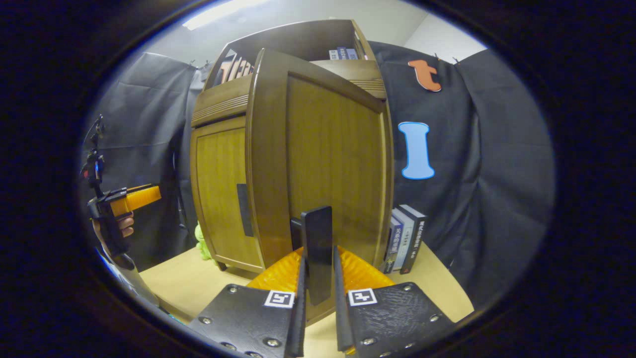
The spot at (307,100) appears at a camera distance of 6.1 in.
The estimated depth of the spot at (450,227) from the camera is 21.4 in.
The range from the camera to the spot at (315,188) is 6.7 in.
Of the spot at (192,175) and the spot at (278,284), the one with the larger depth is the spot at (192,175).
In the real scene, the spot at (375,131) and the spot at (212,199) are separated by 14.7 in, point to point.
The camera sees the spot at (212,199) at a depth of 11.9 in.
